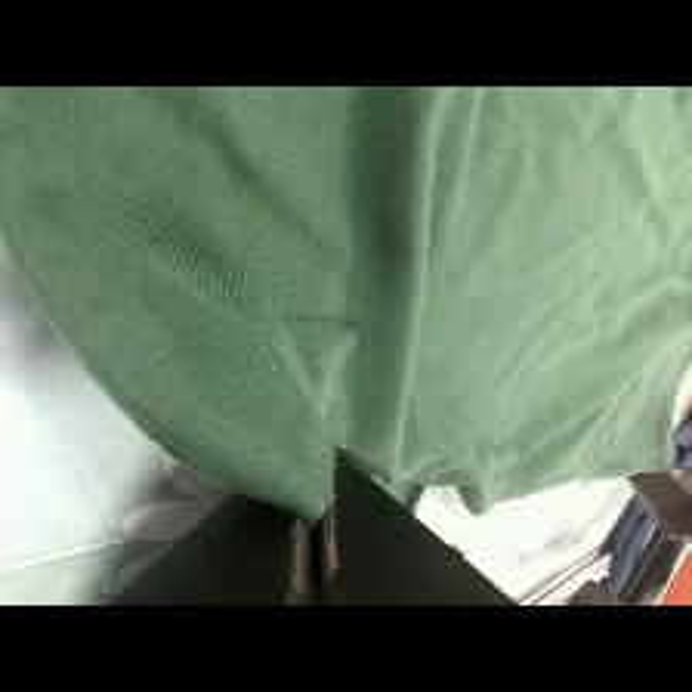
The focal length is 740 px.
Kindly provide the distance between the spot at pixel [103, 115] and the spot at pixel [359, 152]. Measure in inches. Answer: 3.0 inches.
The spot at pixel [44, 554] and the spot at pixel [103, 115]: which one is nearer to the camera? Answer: The spot at pixel [103, 115].
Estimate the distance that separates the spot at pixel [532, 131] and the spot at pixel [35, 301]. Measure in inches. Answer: 7.1 inches.
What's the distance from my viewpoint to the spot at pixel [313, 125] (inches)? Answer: 7.0 inches.
